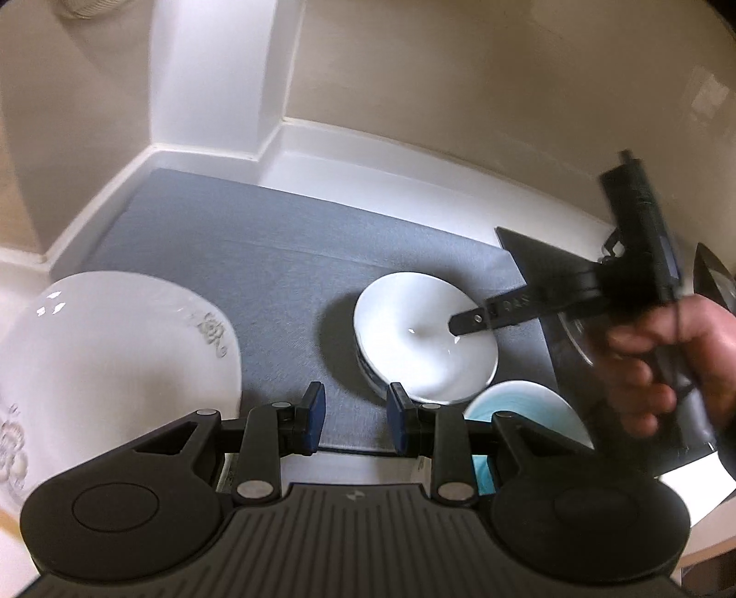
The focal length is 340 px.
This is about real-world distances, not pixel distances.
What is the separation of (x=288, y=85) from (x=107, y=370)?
45.2cm

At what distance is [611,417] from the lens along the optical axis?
1.041 feet

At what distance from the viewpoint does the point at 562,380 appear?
1.101ft

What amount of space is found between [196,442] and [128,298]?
0.21 metres

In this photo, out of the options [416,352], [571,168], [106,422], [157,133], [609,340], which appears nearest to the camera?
[609,340]

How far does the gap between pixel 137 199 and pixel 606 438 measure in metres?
0.61

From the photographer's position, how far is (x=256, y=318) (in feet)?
0.95

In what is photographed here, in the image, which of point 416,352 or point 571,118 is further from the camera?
point 571,118

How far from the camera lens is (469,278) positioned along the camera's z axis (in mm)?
404

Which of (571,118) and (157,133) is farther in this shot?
(571,118)

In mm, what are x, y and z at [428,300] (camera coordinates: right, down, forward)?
(57, -5, 292)

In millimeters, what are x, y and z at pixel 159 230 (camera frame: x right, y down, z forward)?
(-220, -82, 312)

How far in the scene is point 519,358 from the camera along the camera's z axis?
1.109 ft

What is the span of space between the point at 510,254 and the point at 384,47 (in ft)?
1.19

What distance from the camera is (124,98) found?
24.2cm

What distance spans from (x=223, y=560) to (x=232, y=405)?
0.17 m

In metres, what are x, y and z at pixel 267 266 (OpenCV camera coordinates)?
(-0.096, -0.040, 0.329)

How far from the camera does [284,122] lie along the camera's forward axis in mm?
464

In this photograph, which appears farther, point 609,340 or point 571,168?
point 571,168

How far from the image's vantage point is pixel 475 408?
0.652 feet

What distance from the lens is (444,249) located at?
424 mm

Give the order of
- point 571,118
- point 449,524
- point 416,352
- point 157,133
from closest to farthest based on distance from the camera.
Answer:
1. point 449,524
2. point 416,352
3. point 157,133
4. point 571,118

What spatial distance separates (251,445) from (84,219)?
1.049ft
